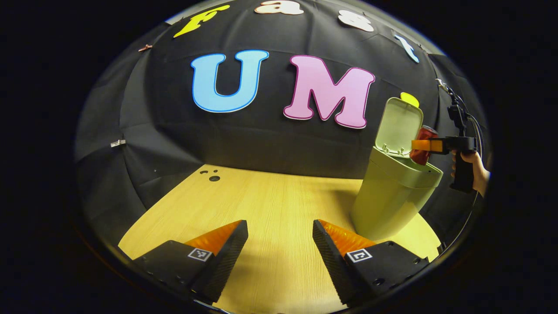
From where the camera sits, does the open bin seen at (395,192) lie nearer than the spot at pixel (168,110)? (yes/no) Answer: yes
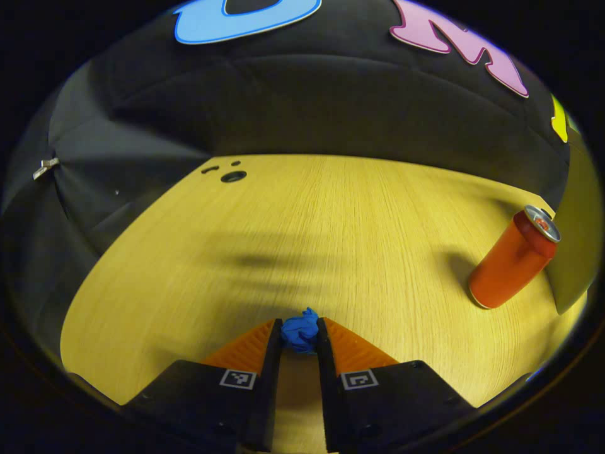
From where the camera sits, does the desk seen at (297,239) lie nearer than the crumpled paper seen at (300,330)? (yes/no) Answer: no
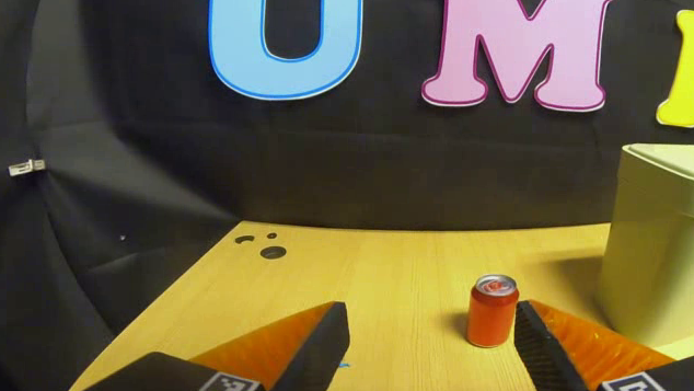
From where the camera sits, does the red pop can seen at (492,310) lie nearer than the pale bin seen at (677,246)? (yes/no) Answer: no
